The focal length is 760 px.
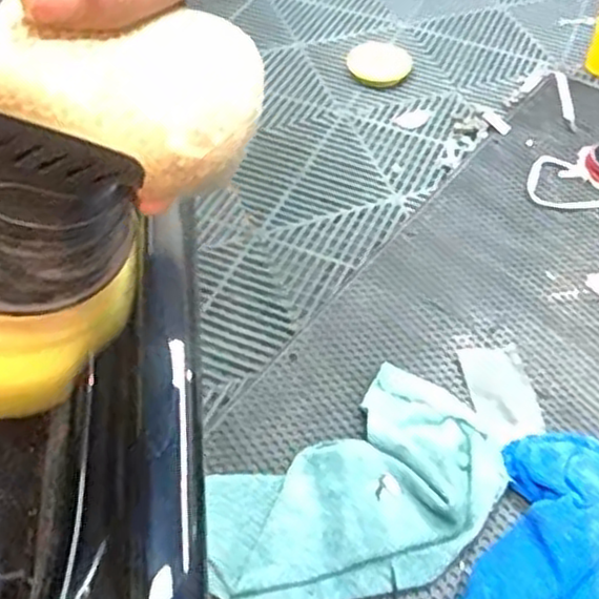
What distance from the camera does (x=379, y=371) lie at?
0.827 m

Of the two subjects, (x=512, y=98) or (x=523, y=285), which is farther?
(x=512, y=98)

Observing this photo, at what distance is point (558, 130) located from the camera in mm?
1094

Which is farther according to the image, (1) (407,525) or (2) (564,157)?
(2) (564,157)

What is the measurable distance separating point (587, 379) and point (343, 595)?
0.353 m

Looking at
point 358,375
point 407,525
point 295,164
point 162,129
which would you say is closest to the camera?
point 162,129

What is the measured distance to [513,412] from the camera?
0.799 m

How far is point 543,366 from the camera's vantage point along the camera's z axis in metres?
0.836

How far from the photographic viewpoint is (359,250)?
96.8cm

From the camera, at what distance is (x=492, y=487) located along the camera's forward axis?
0.733 metres

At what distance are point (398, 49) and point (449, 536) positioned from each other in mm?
787

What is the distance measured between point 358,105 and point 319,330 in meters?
0.432

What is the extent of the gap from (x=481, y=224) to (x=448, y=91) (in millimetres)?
297

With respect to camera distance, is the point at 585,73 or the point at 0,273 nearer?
the point at 0,273

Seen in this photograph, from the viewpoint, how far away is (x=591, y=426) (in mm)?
791

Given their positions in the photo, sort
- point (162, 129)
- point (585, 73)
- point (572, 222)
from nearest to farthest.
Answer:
point (162, 129), point (572, 222), point (585, 73)

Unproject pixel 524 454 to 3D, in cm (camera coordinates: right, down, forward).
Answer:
(21.7, 14.8, 73.4)

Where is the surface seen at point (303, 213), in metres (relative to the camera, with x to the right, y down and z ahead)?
(0.005, -0.115, 1.010)

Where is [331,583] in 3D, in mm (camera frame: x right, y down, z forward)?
(29, 245, 688)

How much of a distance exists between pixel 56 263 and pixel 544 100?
105.9cm

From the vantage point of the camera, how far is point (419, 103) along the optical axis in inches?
45.37

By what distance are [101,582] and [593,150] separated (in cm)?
95.9

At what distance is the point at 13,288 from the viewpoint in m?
0.251
